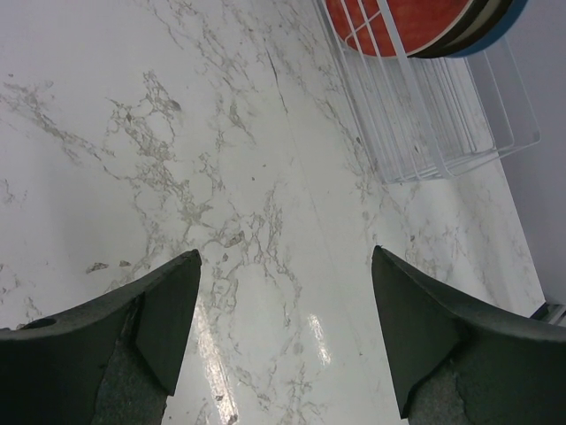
<question>Check which of point (x=545, y=199) and point (x=29, y=156) is farther from the camera. Use a full sentence.</question>
<answer>Comparing point (x=545, y=199) with point (x=29, y=156), the object at greater depth is point (x=545, y=199).</answer>
<question>What's the front-to-back distance from point (x=369, y=343) to point (x=517, y=231), relative to the camera? (in centimeters) Use a full sentence.</question>
<answer>How much farther point (x=517, y=231) is than point (x=369, y=343) from the camera: 27.1 centimetres.</answer>
<question>Guess how far point (x=407, y=227) is from the lens. (in centimeters) Use a full sentence.</question>
<answer>The photo places point (x=407, y=227) at a depth of 50.7 centimetres.</answer>
<question>Length of the straight line joining point (x=407, y=227) and point (x=177, y=155)? (in centimeters) Use a full sentence.</question>
<answer>Taking depth into account, point (x=407, y=227) and point (x=177, y=155) are 33.8 centimetres apart.</answer>
<question>Seen from the camera, which is farther off, point (x=177, y=155) or point (x=485, y=239)? Use a full sentence.</question>
<answer>Of the pair point (x=177, y=155) and point (x=485, y=239), the one farther out is point (x=485, y=239).</answer>
<question>Point (x=517, y=231) from point (x=369, y=343), distance? (in centimeters) Use a full sentence.</question>
<answer>The distance separating point (x=517, y=231) and point (x=369, y=343) is roughly 47.2 centimetres.</answer>
